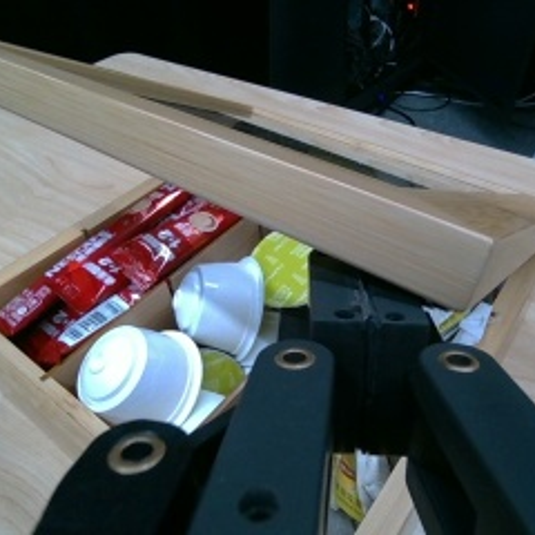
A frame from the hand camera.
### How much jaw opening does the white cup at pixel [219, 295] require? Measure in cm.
4.2cm

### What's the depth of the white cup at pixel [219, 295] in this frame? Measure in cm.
22.5cm

